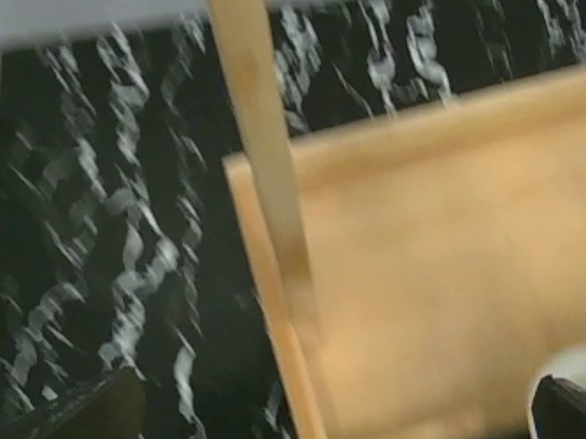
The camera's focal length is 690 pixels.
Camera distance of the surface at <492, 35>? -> 61.4 cm
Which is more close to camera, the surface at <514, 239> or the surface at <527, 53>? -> the surface at <514, 239>
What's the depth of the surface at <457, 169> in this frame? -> 53.5 cm
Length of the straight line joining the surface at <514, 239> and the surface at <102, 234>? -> 31.4 cm
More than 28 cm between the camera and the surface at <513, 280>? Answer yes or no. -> yes
